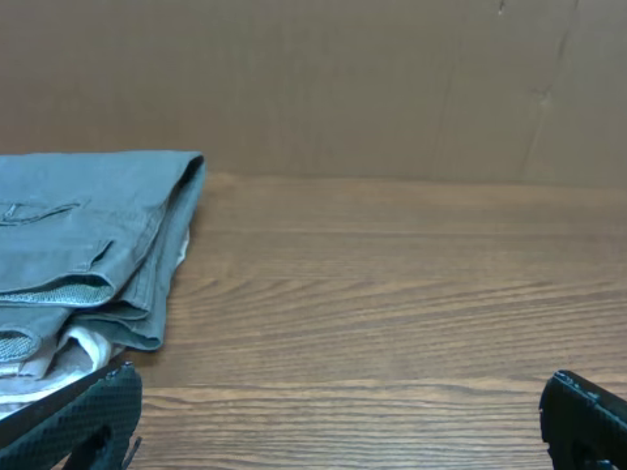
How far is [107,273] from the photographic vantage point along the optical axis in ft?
0.857

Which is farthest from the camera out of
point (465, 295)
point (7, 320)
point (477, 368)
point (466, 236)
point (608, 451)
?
point (466, 236)

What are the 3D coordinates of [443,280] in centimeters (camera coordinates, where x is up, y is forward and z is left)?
(-4.5, 41.3, -13.0)

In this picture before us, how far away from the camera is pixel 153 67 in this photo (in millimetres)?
529

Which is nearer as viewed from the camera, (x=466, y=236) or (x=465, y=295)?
(x=465, y=295)

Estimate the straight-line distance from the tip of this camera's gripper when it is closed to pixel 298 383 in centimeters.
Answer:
21.7

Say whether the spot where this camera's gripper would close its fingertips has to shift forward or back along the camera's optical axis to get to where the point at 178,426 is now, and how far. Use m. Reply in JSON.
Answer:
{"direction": "forward", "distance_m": 0.174}

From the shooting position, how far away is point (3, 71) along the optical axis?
1.731 feet

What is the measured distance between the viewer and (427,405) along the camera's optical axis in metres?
0.285

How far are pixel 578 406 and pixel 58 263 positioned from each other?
288 millimetres

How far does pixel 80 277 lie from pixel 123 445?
19.8 cm

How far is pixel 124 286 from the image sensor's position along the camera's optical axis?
11.20 inches

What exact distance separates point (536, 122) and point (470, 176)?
117mm

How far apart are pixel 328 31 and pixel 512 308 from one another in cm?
37.8

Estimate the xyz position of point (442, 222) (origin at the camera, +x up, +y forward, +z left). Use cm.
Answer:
(1.5, 51.6, -16.0)

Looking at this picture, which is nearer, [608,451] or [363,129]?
[608,451]

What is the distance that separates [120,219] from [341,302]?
0.620 feet

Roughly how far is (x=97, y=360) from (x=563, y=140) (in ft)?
2.093

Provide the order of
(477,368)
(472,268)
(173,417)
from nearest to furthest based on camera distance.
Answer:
(173,417) → (477,368) → (472,268)

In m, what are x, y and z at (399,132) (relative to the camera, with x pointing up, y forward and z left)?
(0.143, 0.584, -0.120)

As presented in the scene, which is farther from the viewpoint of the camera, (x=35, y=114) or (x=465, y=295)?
(x=35, y=114)

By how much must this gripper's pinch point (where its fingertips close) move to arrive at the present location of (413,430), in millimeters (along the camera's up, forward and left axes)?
(-93, 175, -59)

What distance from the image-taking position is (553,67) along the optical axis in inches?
21.25

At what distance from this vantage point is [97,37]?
0.509m

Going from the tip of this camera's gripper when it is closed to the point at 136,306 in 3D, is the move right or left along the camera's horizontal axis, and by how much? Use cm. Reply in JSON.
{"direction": "left", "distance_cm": 12.0}

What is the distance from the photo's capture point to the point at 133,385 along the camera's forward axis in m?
0.097

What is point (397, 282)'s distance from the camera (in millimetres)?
406
